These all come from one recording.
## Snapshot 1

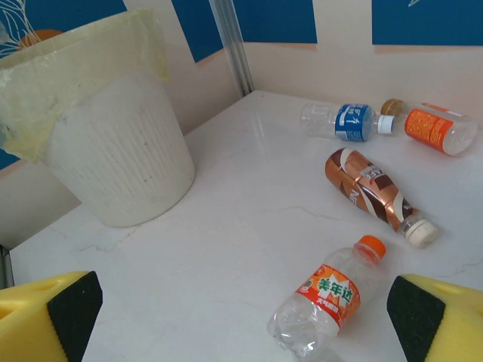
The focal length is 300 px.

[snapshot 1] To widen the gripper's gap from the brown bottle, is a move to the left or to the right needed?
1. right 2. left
2. left
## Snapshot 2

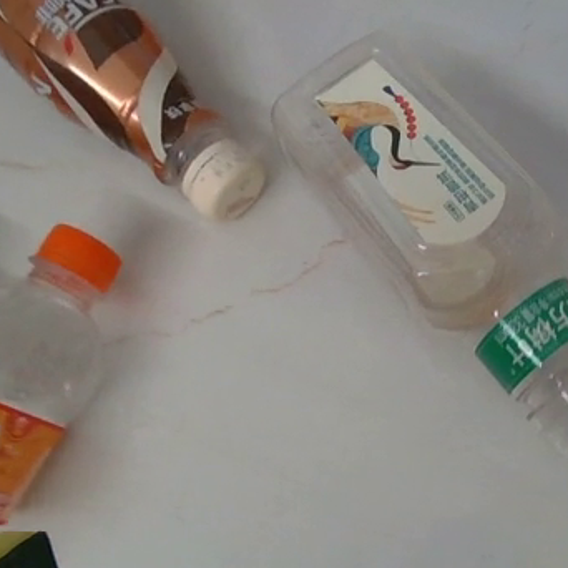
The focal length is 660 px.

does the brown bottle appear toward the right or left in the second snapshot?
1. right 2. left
2. left
